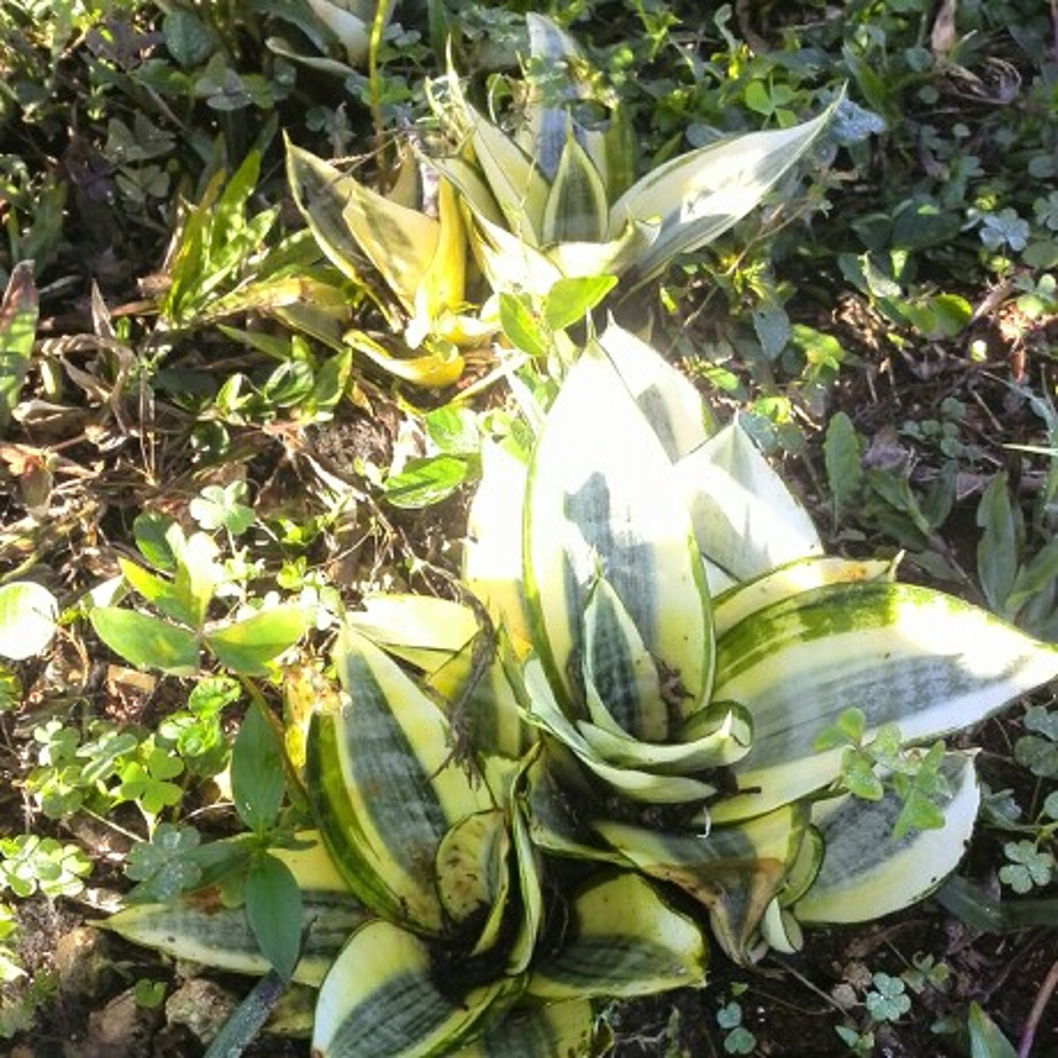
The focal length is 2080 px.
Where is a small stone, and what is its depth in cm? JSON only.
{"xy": [201, 1008], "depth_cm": 63.7}
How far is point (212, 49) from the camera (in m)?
0.809
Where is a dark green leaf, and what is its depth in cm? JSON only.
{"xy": [997, 543], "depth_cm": 74.4}
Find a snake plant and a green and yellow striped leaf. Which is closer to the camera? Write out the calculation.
Snake plant: at (511, 217), depth ≈ 73.9 cm
Green and yellow striped leaf: at (612, 532), depth ≈ 61.8 cm
Depths: 61.8 < 73.9
Closer to the camera: green and yellow striped leaf
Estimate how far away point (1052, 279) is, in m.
0.807
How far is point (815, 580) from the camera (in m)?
0.613
